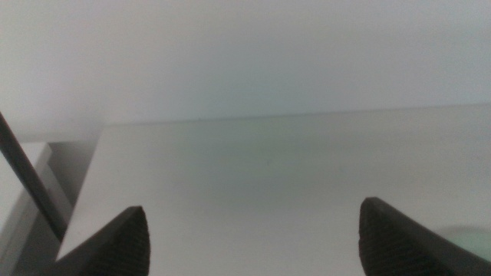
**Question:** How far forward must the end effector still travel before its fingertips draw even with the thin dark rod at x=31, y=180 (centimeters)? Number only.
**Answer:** 26.3

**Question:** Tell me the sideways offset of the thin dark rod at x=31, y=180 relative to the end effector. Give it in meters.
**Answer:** 0.254 left

